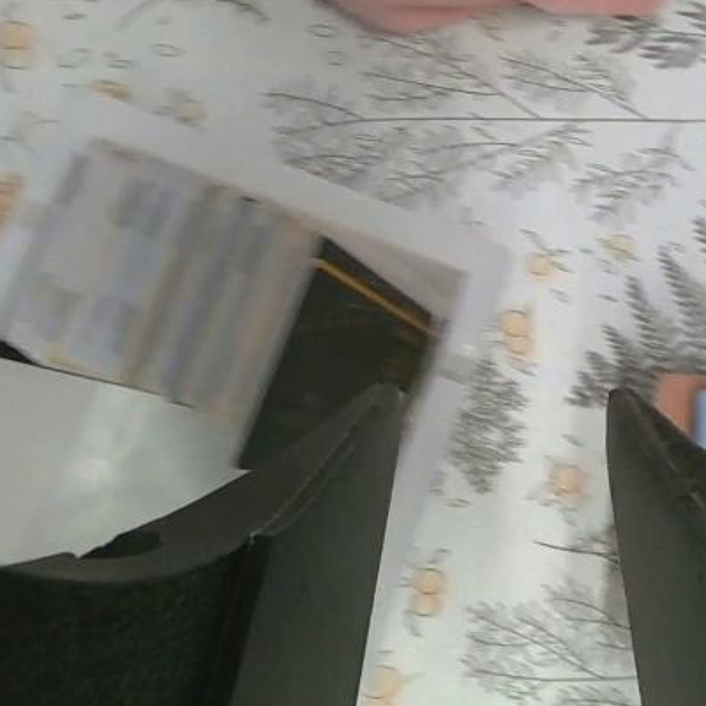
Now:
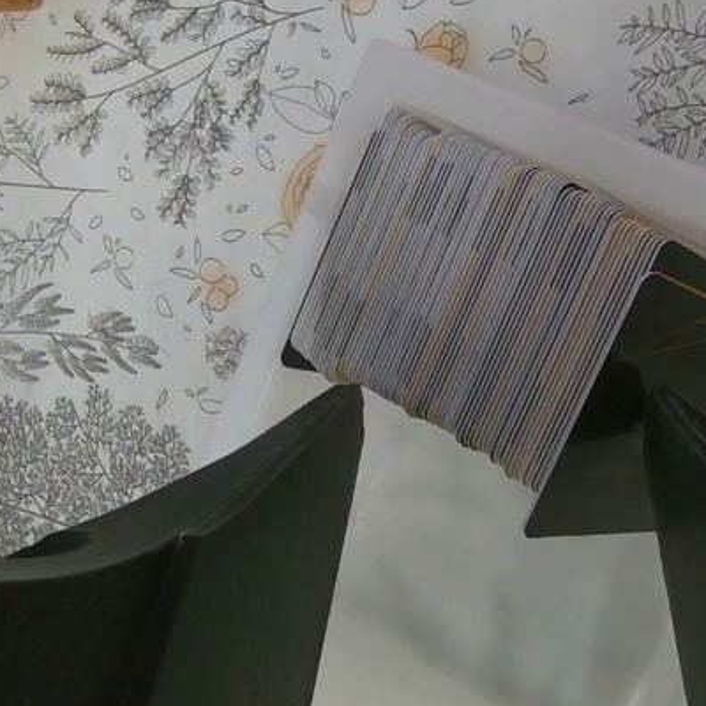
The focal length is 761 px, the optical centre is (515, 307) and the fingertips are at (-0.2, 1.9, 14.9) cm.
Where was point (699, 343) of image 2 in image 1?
[349, 324]
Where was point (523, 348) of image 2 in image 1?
[220, 319]
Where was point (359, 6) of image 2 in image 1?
[14, 60]
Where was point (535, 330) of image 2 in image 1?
[229, 305]
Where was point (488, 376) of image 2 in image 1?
[192, 343]
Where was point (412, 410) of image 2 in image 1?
[126, 377]
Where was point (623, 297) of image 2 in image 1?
[295, 277]
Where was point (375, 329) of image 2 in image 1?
[88, 315]
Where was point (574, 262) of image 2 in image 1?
[256, 254]
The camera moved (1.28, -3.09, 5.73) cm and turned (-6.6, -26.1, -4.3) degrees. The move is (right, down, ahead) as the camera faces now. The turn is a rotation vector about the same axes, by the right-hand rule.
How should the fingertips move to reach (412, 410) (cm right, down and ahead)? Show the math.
In image 1: (126, 377)
Lens distortion: small
Without the rotation = (126, 377) rotated by (6.6, 26.1, 4.3) degrees = (502, 271)
Disparity in y = 271 - 410 = -139 px
Pixels from centre = 271 - 307 = -36 px
Depth = (focal length * move down - pixels from centre * move ahead) / disparity = (761 * (-3.09) - (-36) * 5.73) / (-139) = (-2351.49 - (-206.28)) / (-139) = -2145.21 / (-139) = 15.4 cm
Right of the camera = (x - centre x) * depth / focal length = (412 - 515) * 15.4 / 761 = -2.1 cm
Down from the camera = (y - centre y) * depth / focal length = (410 - 307) * 15.4 / 761 = 2.1 cm
Offset = (right, down, depth) - fingertips = (-2.1, 2.1, 15.4) - (-0.2, 1.9, 14.9) = (-1.9, 0.2, 0.5) cm
Would the fingertips close on that exact spot? yes
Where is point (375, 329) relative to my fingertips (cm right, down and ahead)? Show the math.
In image 1: (88, 315)
Lens distortion: small
Without the rotation = (88, 315) rotated by (6.6, 26.1, 4.3) degrees = (475, 214)
Disparity in y = 214 - 329 = -115 px
Pixels from centre = 214 - 307 = -93 px
Depth = (focal length * move down - pixels from centre * move ahead) / disparity = (761 * (-3.09) - (-93) * 5.73) / (-115) = (-2351.49 - (-532.89)) / (-115) = -1818.6 / (-115) = 15.8 cm
Right of the camera = (x - centre x) * depth / focal length = (375 - 515) * 15.8 / 761 = -2.9 cm
Down from the camera = (y - centre y) * depth / focal length = (329 - 307) * 15.8 / 761 = 0.5 cm
Offset = (right, down, depth) - fingertips = (-2.9, 0.5, 15.8) - (-0.2, 1.9, 14.9) = (-2.7, -1.4, 0.9) cm
Would the fingertips close on that exact spot? no
